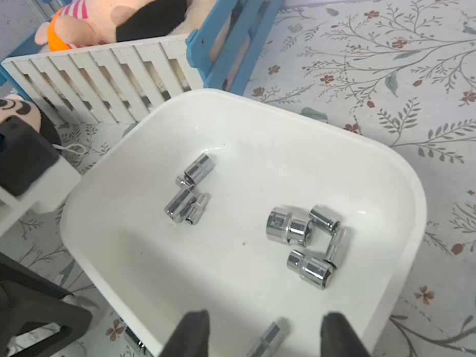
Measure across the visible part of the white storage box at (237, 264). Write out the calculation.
Actual size: about 17.0 cm
Edge pixels: (149, 350), (366, 139)
Apparent size = sqrt((366 - 149)^2 + (350 - 139)^2) = 303 px
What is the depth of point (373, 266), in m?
0.237
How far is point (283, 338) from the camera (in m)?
0.225
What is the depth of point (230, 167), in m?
0.336
